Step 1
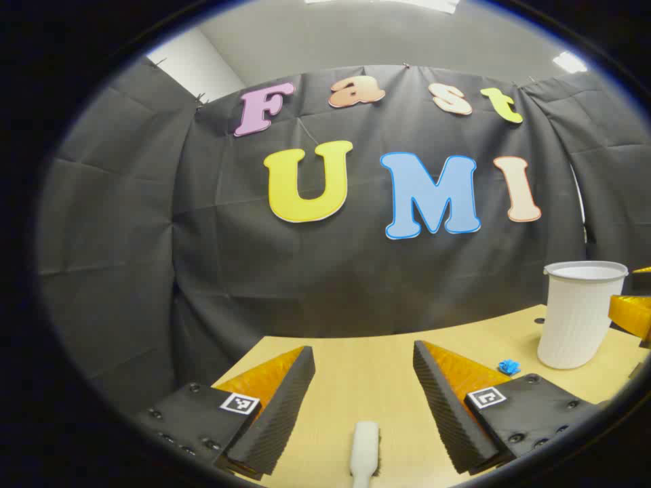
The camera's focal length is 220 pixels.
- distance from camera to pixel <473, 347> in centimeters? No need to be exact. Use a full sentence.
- In this image, the depth of pixel <473, 347> is roughly 45 cm.
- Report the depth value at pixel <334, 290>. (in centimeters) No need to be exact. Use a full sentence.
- The distance between the lens and pixel <334, 290> is 67 cm.
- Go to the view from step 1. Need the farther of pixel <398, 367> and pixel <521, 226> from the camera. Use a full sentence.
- Ranking pixel <398, 367> and pixel <521, 226> by depth, the farther comes out as pixel <521, 226>.
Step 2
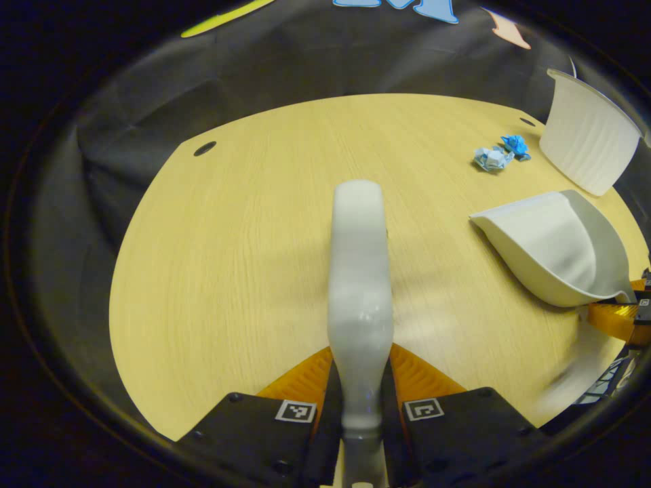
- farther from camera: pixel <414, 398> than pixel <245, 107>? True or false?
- False.
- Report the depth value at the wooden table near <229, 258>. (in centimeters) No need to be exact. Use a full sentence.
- The depth of the wooden table near <229, 258> is 21 cm.
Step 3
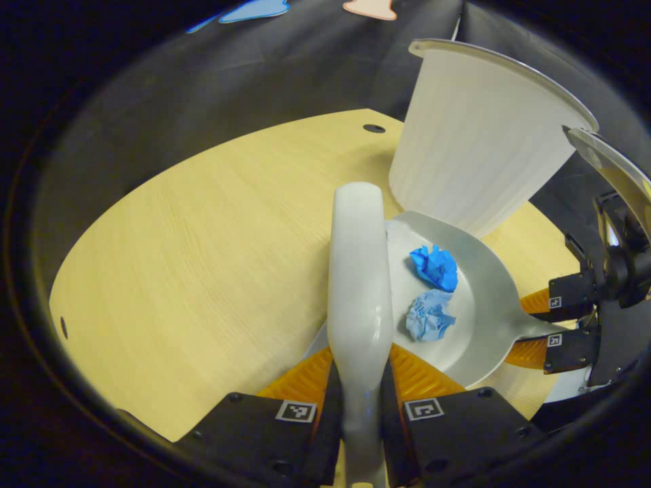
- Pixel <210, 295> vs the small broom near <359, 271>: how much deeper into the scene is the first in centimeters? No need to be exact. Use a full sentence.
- The camera's distance to pixel <210, 295> is greater than its distance to the small broom near <359, 271> by 9 cm.
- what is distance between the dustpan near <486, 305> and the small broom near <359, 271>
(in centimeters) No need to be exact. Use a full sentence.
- Taking depth into account, the dustpan near <486, 305> and the small broom near <359, 271> are 20 cm apart.
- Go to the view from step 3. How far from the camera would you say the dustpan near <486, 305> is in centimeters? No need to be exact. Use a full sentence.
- The dustpan near <486, 305> has a depth from the camera of 19 cm.
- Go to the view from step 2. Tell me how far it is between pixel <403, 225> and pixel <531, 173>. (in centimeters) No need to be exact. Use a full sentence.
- Going straight from pixel <403, 225> to pixel <531, 173> covers 27 cm.
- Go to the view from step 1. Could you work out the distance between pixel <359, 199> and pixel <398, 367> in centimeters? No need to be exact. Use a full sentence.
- Between pixel <359, 199> and pixel <398, 367>, the distance is 56 cm.
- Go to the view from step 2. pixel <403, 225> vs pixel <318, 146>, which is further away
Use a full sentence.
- Looking at pixel <403, 225> and pixel <318, 146>, the one further back is pixel <318, 146>.
